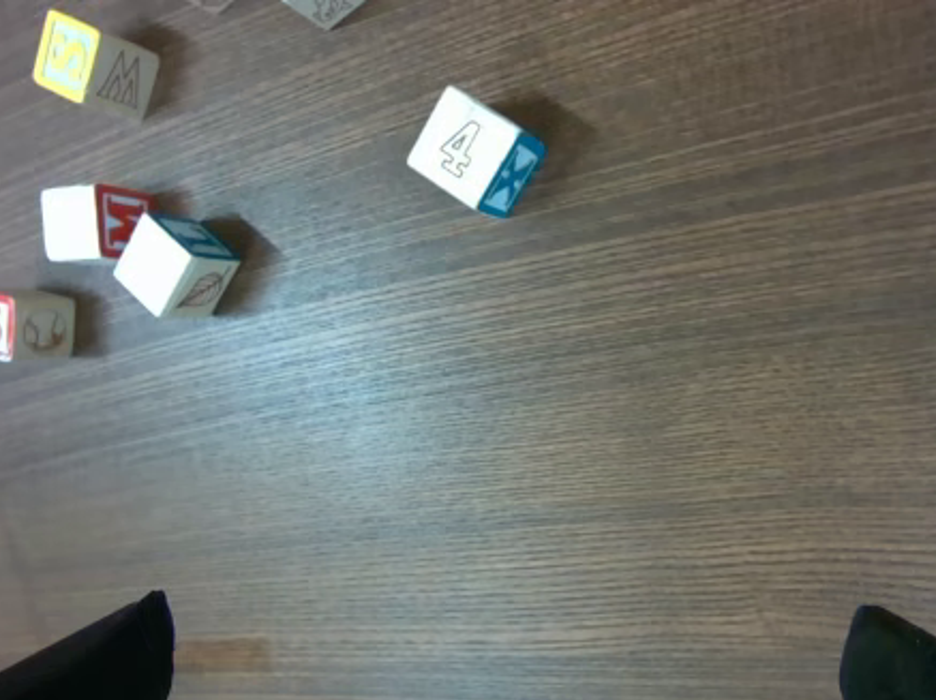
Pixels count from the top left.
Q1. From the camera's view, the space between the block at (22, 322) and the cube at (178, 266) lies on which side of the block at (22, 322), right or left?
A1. right

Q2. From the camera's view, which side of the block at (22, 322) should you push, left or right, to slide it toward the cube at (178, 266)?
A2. left

